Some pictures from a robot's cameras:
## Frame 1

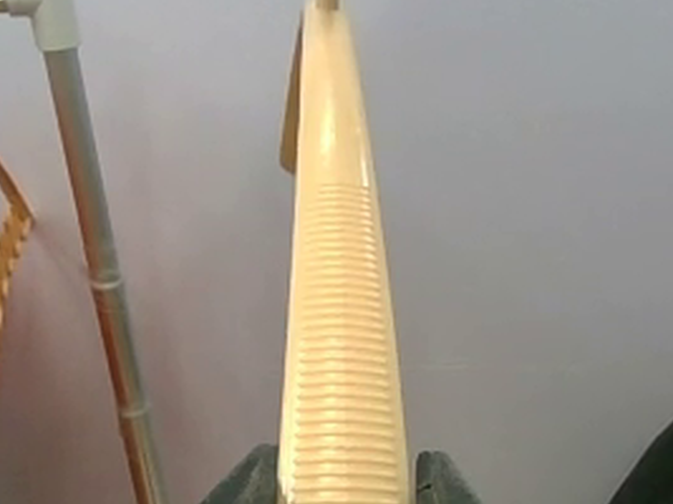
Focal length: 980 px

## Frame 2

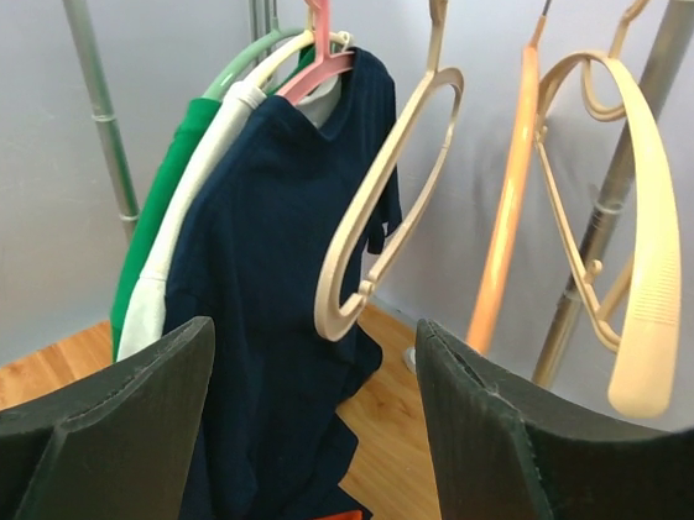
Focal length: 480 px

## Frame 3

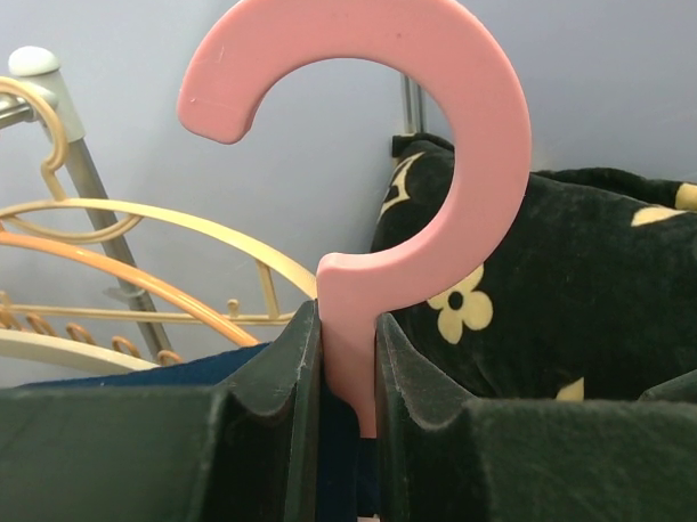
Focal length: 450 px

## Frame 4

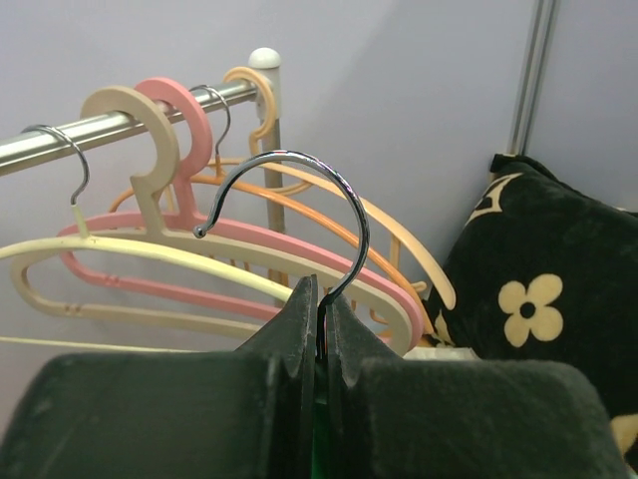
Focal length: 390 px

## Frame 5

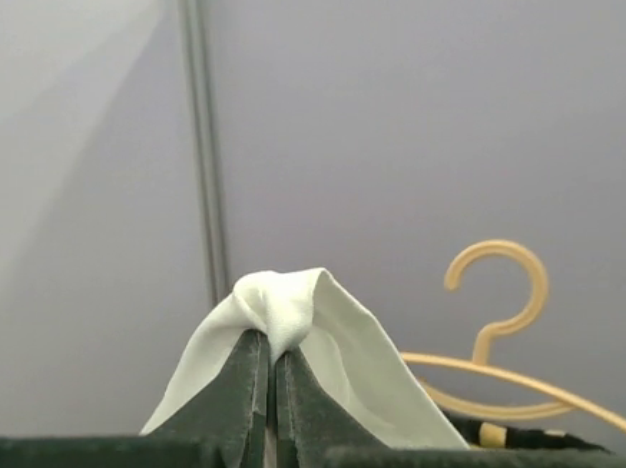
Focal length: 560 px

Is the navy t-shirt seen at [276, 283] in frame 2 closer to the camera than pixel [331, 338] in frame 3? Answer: no
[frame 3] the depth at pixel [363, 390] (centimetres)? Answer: 13.2 cm
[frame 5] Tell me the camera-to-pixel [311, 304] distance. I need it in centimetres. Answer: 13.3 cm
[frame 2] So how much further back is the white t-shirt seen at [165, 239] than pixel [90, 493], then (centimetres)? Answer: 18.9 cm
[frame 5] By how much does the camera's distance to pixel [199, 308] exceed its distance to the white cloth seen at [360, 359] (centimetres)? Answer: 74.6 cm
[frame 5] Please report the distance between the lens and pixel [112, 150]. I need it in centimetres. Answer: 73.9 cm
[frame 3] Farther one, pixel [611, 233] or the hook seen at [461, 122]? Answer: pixel [611, 233]
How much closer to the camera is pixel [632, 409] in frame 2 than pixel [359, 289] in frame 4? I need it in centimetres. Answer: 7.3 cm
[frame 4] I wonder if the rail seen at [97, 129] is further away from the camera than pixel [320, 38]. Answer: no
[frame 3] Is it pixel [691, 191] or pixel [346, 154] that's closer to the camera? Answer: pixel [691, 191]
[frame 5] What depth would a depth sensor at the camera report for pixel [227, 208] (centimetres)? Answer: 90.6 cm
